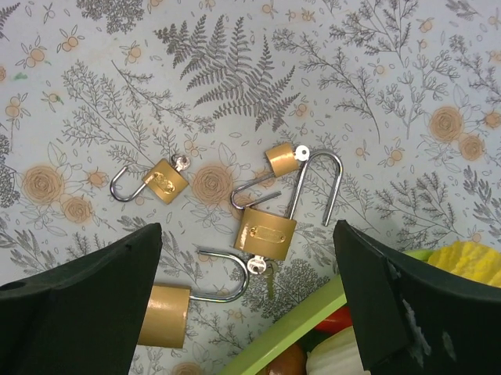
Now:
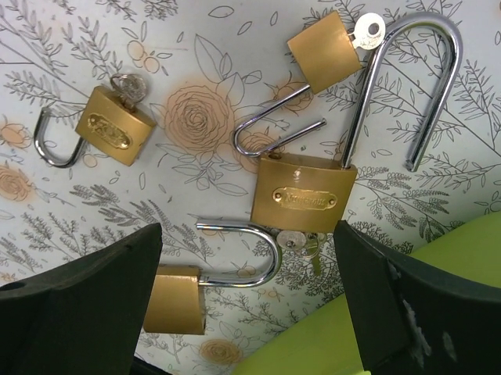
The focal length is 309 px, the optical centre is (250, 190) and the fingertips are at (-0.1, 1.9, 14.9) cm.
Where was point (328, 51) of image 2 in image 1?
[284, 158]
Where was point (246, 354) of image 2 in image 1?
out of view
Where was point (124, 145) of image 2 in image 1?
[169, 191]
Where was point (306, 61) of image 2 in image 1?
[273, 161]
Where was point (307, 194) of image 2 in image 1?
[269, 231]
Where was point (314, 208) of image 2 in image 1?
[272, 241]
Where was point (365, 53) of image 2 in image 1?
[301, 162]
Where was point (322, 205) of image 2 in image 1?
[277, 239]
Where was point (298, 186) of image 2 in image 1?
[265, 226]
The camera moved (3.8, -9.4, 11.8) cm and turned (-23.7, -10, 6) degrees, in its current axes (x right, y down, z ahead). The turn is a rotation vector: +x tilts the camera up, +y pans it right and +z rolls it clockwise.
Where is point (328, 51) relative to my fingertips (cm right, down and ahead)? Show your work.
Match in image 1: (284, 158)
Lens distortion: small
Without the rotation = (284, 158) rotated by (23.7, 10, -6) degrees = (339, 2)
Shift in y = 2 − 51 = -49 px
Pixels from centre = 2 − 190 = -188 px
Depth = (focal length × move down − pixels from centre × move ahead) / shift = (309 × (-9.4) − (-188) × 11.8) / (-49) = (-2904.6 − (-2218.4)) / (-49) = -686.2 / (-49) = 14.0 cm
Right of the camera = (x − centre x) × depth / focal length = (328 − 250) × 14.0 / 309 = 3.5 cm
Down from the camera = (y − centre y) × depth / focal length = (51 − 190) × 14.0 / 309 = -6.3 cm
Offset = (right, down, depth) − fingertips = (3.5, -6.3, 14.0) − (-0.1, 1.9, 14.9) = (3.6, -8.2, -0.9) cm
Between the fingers? no
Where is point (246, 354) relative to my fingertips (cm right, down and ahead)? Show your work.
Match in image 1: out of view, so can't triangulate
Estimated depth ≈ 28.4 cm
Right of the camera = (x − centre x) × depth / focal length = (246 − 250) × 28.4 / 309 = -0.4 cm
Down from the camera = (y − centre y) × depth / focal length = (354 − 190) × 28.4 / 309 = 15.1 cm
Offset = (right, down, depth) − fingertips = (-0.4, 15.1, 28.4) − (-0.1, 1.9, 14.9) = (-0.3, 13.2, 13.5) cm
Between the fingers? no
